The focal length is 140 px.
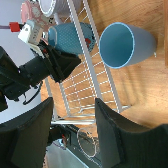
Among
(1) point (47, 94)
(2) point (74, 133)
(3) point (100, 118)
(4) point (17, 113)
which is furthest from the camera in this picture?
(4) point (17, 113)

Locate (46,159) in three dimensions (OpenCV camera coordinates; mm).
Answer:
(-275, 552, 982)

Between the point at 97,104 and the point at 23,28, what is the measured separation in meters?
0.235

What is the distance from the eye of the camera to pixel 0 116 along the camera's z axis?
2.663 feet

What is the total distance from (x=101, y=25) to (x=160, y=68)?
202mm

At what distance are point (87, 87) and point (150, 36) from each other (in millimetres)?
274

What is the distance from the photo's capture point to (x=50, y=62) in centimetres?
30.5

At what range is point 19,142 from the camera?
0.214 ft

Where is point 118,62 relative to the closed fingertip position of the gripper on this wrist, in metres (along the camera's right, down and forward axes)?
(0.078, -0.060, 0.119)

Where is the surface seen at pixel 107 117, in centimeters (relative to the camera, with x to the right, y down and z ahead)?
(1.6, 2.2, 9.1)

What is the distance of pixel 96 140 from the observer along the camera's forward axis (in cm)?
49.7

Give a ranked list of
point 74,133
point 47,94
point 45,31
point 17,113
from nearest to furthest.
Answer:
point 45,31 → point 74,133 → point 47,94 → point 17,113

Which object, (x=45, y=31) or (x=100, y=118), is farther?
(x=45, y=31)

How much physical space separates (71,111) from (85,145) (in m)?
0.150

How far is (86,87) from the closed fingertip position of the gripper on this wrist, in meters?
0.344

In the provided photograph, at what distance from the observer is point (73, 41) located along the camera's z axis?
1.110 feet

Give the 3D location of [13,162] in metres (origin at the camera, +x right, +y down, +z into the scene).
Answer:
(-0.034, 0.038, 0.065)

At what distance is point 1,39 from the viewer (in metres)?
0.766

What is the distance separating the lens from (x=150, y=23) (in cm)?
28.8

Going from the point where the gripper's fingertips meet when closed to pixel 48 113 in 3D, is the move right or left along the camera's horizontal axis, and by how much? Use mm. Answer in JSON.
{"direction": "left", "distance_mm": 21}

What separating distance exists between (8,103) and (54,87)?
35.2 cm

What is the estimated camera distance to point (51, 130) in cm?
68.1

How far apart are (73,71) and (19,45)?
1.643 ft

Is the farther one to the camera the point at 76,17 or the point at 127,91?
the point at 127,91

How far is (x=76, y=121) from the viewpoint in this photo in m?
0.315

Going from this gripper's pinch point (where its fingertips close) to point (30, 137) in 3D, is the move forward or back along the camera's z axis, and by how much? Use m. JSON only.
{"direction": "back", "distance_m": 0.069}

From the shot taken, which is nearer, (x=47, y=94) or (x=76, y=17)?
(x=76, y=17)
